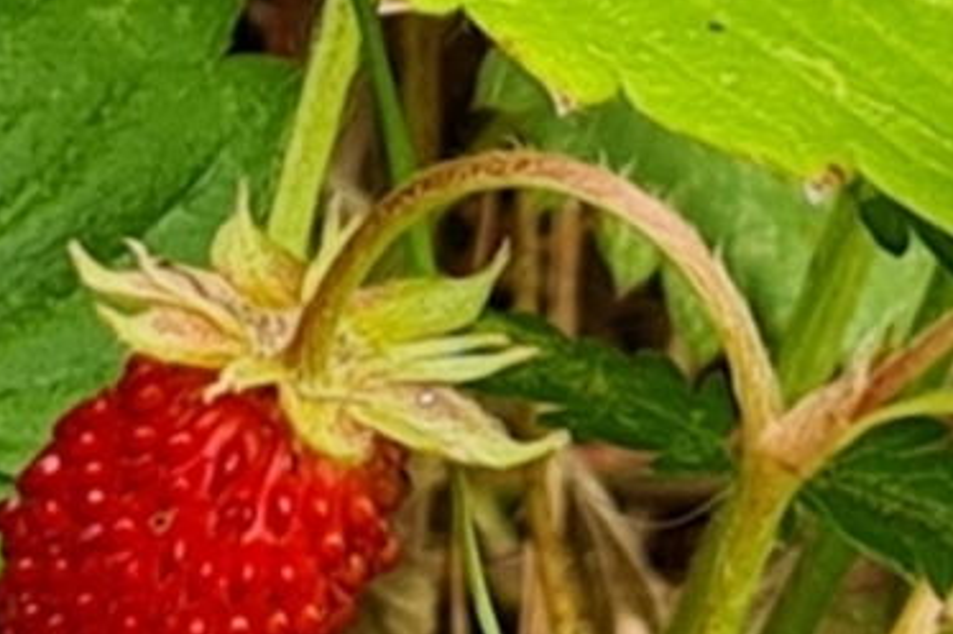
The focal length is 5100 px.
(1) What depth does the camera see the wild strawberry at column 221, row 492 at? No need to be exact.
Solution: It's roughly 140 mm from the lens.
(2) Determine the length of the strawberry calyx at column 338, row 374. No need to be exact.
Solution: 14 mm.
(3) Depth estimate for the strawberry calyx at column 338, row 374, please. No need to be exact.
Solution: Somewhere near 141 mm.
